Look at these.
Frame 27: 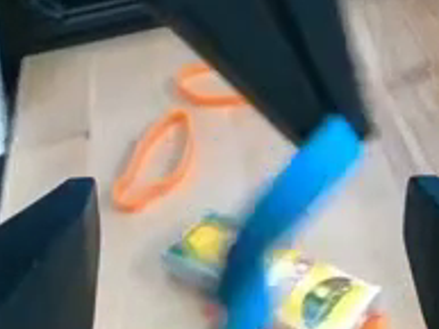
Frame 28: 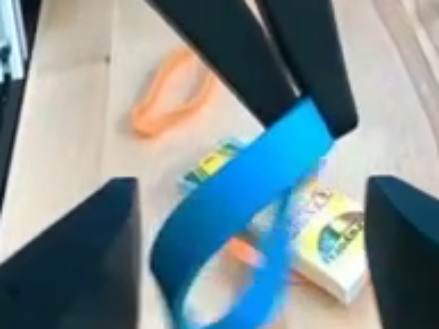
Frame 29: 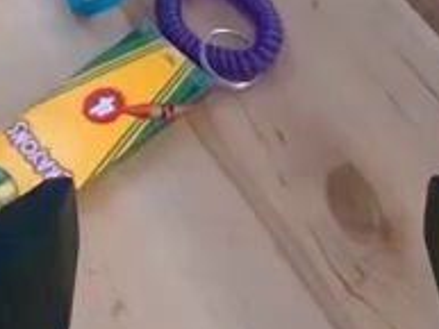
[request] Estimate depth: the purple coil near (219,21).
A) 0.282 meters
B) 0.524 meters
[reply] A
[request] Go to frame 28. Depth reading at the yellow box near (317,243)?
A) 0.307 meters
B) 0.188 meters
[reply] A
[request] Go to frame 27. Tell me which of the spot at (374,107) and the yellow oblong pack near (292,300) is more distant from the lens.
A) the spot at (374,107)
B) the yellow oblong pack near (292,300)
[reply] A
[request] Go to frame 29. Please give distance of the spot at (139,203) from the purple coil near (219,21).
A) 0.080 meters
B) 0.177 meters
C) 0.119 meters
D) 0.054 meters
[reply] A
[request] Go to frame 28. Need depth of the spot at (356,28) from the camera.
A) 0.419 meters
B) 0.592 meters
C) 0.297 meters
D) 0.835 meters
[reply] A
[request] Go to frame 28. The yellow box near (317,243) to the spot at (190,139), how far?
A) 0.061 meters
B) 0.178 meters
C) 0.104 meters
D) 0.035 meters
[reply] C
